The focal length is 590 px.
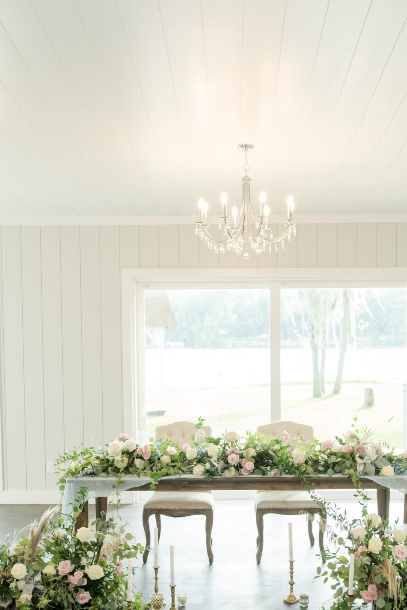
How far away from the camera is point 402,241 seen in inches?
205

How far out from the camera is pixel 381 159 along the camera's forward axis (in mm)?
3758

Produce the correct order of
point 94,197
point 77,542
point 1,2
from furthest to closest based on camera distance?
point 94,197, point 77,542, point 1,2

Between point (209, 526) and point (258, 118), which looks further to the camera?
point (209, 526)

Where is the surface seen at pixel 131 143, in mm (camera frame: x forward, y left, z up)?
(3506, 415, 930)

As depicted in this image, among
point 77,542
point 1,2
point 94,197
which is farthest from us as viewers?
point 94,197

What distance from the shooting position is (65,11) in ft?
7.33

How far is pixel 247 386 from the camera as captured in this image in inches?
212

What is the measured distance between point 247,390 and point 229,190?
1.93m

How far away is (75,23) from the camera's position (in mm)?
2306

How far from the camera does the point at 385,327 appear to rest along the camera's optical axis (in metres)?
5.33

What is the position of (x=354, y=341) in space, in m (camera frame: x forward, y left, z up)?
(5.36, -1.39, -0.34)

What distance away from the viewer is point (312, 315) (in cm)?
536

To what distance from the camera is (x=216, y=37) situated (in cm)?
238

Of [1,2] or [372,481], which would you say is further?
[372,481]

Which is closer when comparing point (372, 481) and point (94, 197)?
point (372, 481)

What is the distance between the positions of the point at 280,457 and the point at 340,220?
2590 mm

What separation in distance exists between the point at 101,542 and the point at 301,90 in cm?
248

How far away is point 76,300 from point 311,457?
9.10ft

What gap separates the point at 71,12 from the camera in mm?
2236

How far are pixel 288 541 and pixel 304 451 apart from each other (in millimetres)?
552

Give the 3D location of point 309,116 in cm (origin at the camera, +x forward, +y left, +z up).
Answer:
(310, -55, 97)

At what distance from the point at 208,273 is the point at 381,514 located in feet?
8.30
